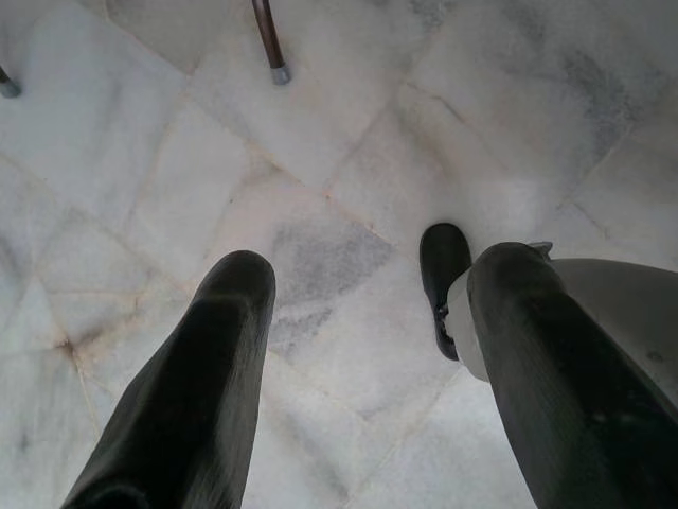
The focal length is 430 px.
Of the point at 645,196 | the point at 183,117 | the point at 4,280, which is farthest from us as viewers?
the point at 4,280

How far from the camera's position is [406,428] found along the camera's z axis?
0.638 metres

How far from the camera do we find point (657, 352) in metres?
0.155

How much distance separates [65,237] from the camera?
69.0 centimetres

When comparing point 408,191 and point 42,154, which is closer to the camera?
point 408,191

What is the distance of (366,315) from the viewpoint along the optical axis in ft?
2.074

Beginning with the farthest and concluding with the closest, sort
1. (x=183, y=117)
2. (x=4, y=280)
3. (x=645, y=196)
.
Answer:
(x=4, y=280), (x=183, y=117), (x=645, y=196)

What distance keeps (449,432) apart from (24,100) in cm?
83.2

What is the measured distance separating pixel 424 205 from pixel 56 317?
62.2 cm

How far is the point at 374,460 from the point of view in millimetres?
649

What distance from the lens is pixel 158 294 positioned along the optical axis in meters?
0.674

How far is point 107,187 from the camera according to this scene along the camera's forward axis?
2.195 ft

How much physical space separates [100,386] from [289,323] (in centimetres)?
34.6

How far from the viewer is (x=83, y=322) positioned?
0.701 meters

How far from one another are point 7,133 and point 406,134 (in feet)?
2.078

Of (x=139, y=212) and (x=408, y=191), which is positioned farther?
(x=139, y=212)

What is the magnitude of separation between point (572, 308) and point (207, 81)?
25.98 inches

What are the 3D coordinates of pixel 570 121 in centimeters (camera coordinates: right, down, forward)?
(30.6, -18.0, 58.0)

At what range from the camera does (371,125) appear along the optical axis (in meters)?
0.609

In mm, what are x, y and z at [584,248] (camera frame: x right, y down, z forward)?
(331, -8, 591)

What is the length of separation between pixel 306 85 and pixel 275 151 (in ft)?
0.341

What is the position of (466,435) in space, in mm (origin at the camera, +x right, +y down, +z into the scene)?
(179, 264, 627)

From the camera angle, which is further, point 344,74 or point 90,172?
point 90,172
